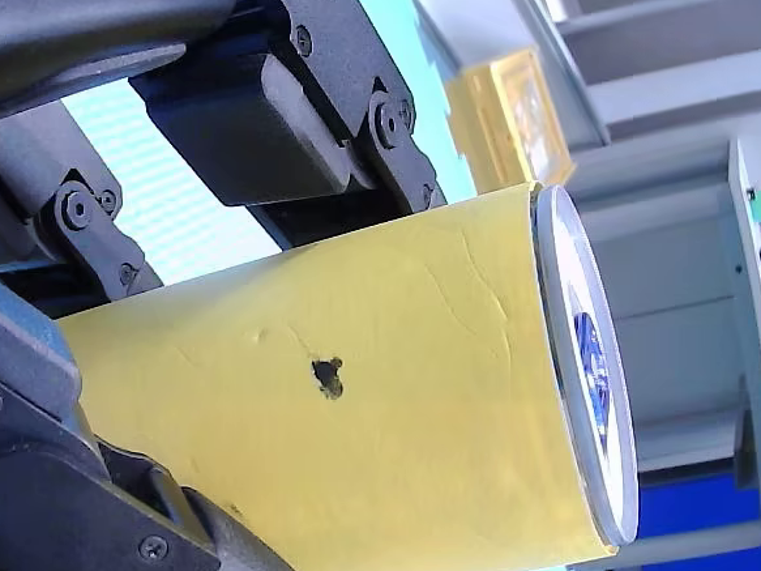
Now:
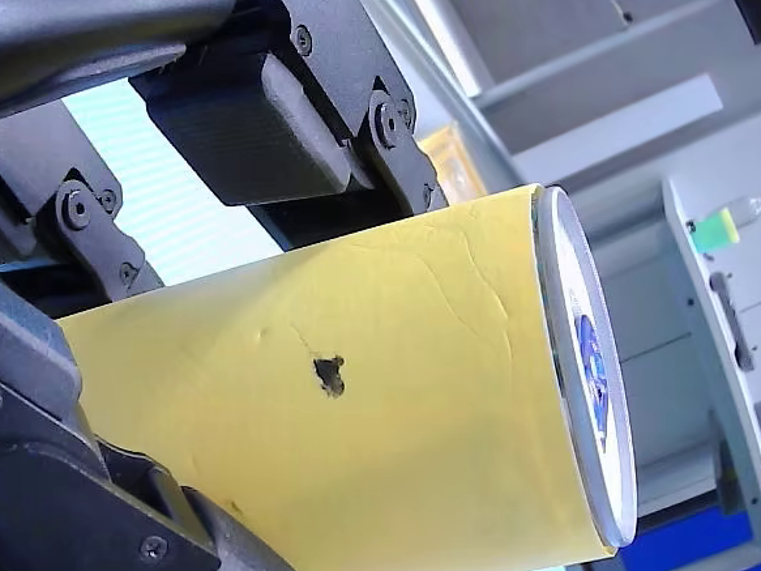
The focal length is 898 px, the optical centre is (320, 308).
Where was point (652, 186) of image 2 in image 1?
[720, 143]
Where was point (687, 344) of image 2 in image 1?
[729, 306]
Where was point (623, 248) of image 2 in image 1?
[682, 202]
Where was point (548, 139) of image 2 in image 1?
[626, 76]
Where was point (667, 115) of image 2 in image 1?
[745, 78]
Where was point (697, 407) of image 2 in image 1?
[729, 370]
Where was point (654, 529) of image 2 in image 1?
[667, 484]
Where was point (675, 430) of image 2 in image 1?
[704, 388]
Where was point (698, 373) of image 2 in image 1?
[736, 336]
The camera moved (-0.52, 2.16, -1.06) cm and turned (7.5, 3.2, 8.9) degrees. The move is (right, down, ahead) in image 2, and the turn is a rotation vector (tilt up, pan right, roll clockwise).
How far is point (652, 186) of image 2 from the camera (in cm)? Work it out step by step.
Same point in image 1: (720, 143)
Lens distortion: too large to triangulate
Estimated depth ~ 228.8 cm
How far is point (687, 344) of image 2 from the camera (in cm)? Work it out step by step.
Same point in image 1: (729, 306)
Lens distortion: too large to triangulate
Estimated depth ~ 236.0 cm
